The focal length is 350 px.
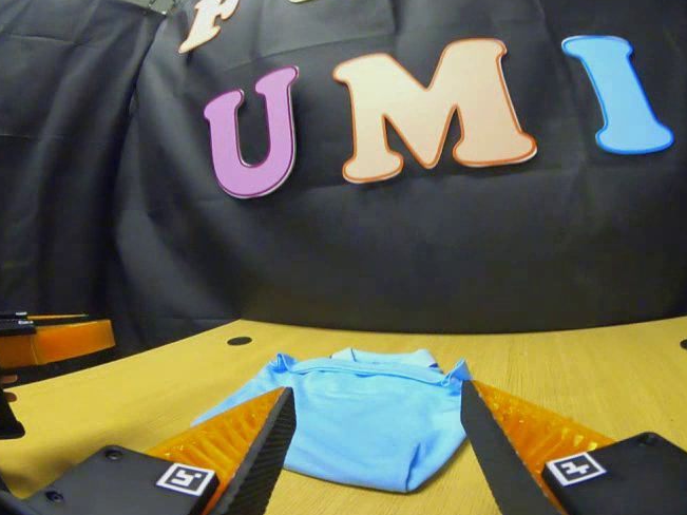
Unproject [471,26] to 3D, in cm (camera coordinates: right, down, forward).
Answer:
(24.7, -53.5, 49.7)

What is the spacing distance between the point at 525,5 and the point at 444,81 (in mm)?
308

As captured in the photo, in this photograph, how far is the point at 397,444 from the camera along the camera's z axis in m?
0.275

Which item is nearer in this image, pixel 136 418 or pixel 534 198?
pixel 136 418

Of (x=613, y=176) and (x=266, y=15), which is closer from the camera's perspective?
(x=613, y=176)

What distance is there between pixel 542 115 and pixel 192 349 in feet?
2.782

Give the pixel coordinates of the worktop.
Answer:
(650,373)

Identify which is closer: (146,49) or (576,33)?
(576,33)

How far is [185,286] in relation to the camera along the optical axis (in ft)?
2.763

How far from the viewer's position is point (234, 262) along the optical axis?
76.6cm

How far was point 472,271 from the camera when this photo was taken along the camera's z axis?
0.561 m

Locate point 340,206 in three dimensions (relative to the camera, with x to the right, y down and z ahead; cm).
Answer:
(-0.7, -11.2, 64.7)

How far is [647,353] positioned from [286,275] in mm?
699

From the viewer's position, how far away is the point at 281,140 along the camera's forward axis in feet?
2.189

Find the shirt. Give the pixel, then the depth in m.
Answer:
[365, 420], 0.332 m

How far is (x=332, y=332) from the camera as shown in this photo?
68.5 centimetres

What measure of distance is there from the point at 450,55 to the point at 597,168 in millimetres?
371

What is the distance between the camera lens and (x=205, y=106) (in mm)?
755

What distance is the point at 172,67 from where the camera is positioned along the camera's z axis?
31.25 inches
